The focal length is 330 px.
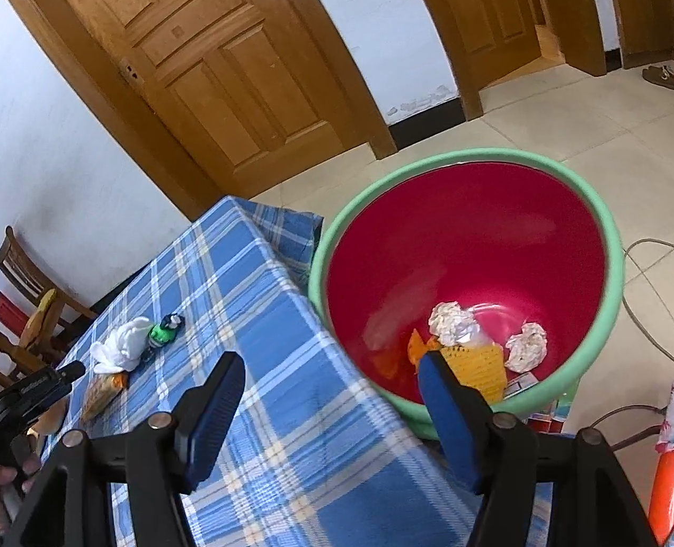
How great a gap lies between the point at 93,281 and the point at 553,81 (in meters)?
2.786

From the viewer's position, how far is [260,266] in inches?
11.28

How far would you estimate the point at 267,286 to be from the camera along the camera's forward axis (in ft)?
0.862

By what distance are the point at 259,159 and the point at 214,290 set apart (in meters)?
1.342

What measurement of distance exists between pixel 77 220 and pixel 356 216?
5.458 feet

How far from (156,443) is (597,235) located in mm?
263

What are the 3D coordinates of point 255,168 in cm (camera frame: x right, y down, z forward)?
(-40.1, -52.0, 152.1)

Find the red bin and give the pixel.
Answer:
(467, 234)

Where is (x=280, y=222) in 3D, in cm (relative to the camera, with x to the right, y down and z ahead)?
(-8.7, -7.8, 49.2)

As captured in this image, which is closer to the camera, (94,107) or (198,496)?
(198,496)

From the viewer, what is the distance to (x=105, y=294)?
1.640 m

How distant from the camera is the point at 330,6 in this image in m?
0.853

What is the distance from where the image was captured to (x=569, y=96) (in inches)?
41.42

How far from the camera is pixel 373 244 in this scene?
32.3cm

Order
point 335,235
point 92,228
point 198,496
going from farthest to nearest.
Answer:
point 92,228 > point 335,235 > point 198,496

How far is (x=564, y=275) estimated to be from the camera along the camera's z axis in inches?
10.52

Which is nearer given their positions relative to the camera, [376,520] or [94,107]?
[376,520]

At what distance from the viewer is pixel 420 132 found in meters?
1.266
